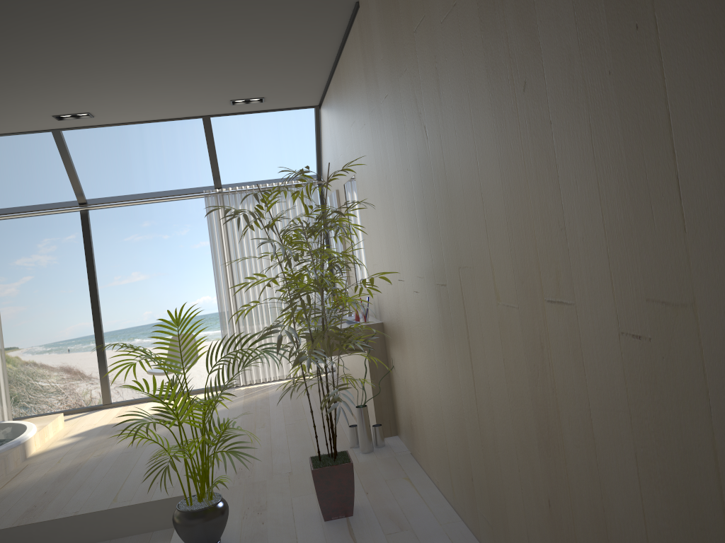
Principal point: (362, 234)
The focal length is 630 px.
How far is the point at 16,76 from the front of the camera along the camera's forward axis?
4269mm

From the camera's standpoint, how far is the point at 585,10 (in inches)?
53.7

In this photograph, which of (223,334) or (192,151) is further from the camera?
(192,151)

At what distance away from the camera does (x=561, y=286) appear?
5.37 feet

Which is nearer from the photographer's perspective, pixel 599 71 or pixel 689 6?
pixel 689 6

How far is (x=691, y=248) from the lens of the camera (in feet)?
3.69

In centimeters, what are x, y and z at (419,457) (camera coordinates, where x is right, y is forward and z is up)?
(33, 364, -130)

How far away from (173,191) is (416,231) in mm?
4247

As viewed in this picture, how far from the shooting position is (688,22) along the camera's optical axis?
1.06m

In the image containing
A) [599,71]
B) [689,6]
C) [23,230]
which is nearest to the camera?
[689,6]

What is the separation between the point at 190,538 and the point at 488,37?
8.13 ft

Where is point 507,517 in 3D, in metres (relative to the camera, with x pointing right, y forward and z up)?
(0.53, 2.26, -1.03)

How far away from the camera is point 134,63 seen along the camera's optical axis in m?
4.32

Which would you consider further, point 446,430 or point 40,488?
point 40,488

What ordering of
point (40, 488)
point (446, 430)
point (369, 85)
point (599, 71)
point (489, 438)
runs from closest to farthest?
1. point (599, 71)
2. point (489, 438)
3. point (446, 430)
4. point (369, 85)
5. point (40, 488)

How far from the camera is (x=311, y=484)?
3549mm

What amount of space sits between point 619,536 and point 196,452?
2.09 m

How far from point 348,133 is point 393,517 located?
273 centimetres

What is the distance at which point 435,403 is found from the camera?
3114mm

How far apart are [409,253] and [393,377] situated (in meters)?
1.23

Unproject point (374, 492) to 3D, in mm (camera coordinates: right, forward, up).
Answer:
(66, 3319, -1371)

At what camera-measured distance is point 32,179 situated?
50.2 feet

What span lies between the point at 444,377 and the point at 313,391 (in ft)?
10.9
